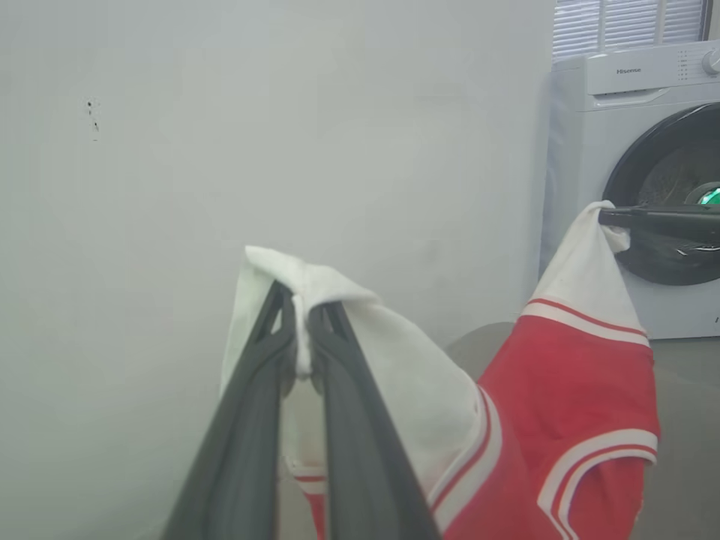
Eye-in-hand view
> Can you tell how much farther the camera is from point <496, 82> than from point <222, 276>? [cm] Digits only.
19.5
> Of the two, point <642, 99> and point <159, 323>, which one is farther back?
point <642, 99>
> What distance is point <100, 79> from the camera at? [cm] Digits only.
41.9
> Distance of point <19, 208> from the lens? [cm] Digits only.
39.7
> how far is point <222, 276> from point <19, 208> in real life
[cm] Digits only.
28.0
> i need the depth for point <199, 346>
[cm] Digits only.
57.6
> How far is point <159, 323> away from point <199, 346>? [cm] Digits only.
7.8
